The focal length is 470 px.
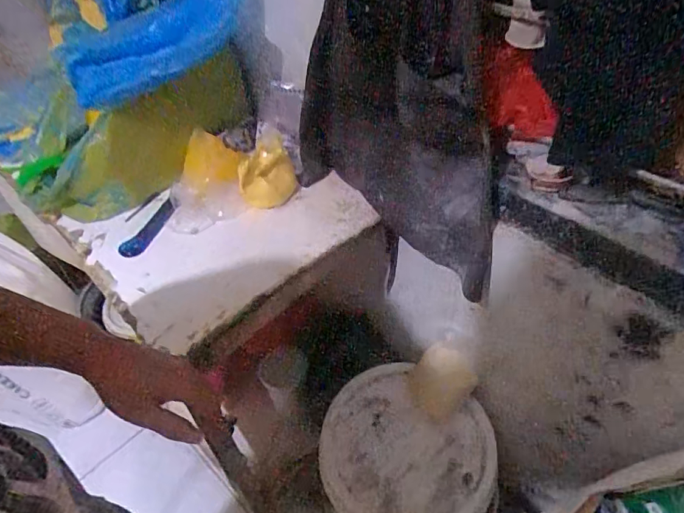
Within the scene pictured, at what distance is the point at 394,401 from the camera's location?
3.046 ft

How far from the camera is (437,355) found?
2.946ft

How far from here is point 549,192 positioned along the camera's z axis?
0.59 meters

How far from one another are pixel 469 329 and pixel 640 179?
14.38 inches

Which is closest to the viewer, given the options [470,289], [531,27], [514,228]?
[531,27]

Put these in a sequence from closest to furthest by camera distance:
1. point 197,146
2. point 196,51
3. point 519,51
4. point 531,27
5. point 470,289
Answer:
point 531,27
point 519,51
point 470,289
point 197,146
point 196,51

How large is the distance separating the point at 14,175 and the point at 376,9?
785 millimetres

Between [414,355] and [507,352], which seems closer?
[507,352]

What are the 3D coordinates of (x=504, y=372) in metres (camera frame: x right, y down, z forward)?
(0.273, 0.195, 0.793)

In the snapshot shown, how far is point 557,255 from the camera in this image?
0.61 meters

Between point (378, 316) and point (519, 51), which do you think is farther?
point (378, 316)

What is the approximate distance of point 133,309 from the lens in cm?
67.0

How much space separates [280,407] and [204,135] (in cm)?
51.3

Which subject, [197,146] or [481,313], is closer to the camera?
[481,313]

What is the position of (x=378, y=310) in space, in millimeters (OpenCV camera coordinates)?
(73, 106, 931)

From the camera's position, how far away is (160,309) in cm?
68.5

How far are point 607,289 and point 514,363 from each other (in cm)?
23.4

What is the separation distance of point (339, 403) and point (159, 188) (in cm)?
54.0

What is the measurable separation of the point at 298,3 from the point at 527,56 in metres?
0.42

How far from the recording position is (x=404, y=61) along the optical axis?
570 millimetres

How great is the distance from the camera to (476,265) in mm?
726

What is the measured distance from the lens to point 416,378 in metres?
0.93

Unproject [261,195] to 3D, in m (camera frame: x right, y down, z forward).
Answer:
(-0.134, -0.102, 0.789)
